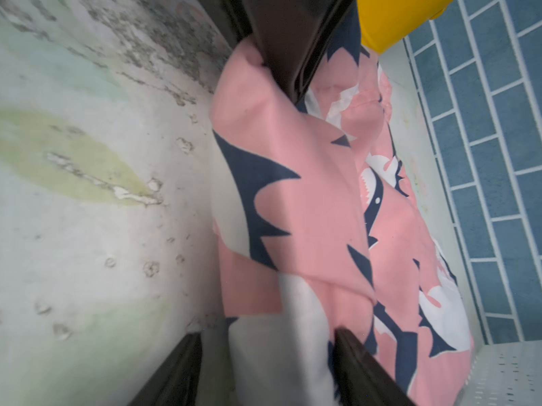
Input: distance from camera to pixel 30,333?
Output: Approximately 0.067 metres.
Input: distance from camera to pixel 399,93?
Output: Approximately 0.399 metres.
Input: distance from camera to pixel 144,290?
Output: Approximately 0.090 metres.
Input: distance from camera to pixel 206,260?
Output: Approximately 0.110 metres.
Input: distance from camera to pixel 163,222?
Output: Approximately 0.101 metres.
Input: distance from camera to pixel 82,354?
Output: Approximately 0.074 metres.
